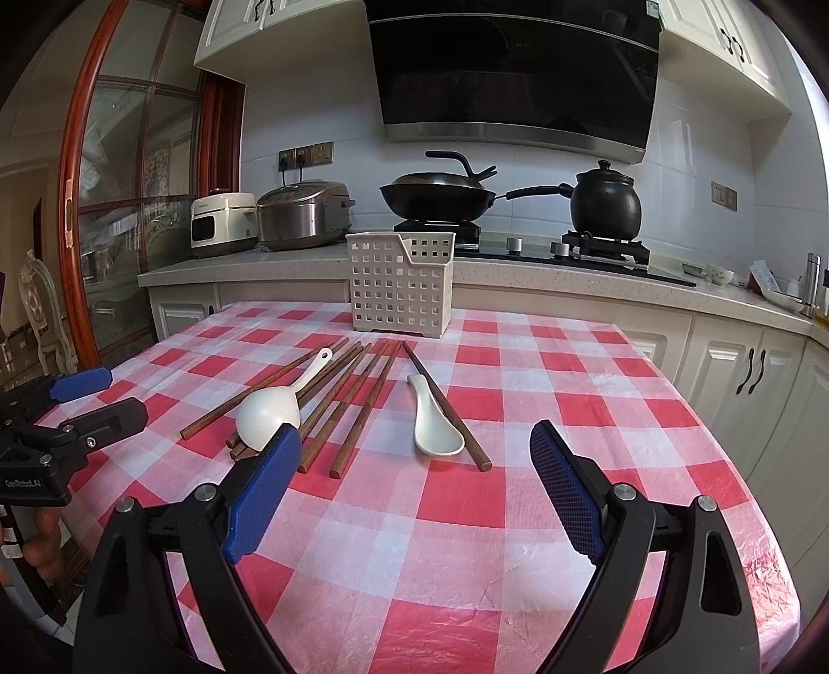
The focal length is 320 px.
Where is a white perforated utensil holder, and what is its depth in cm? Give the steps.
Position in the image: (401, 272)
Endpoints: (398, 331), (401, 233)
Size in pixels = √((401 - 398)² + (331 - 233)²) = 98 px
Real size ≈ 14.4 cm
Distance from the camera = focal length · real size / size in pixels = 320 · 14.4 / 98 = 47.0 cm
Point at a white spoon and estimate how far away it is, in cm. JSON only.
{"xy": [269, 408], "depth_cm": 24.0}
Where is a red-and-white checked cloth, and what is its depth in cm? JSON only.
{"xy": [413, 562], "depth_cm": 14.9}
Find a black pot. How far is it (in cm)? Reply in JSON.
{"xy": [605, 207], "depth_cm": 65.4}
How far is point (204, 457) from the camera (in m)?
0.212
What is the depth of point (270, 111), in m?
1.023
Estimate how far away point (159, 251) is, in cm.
106.9
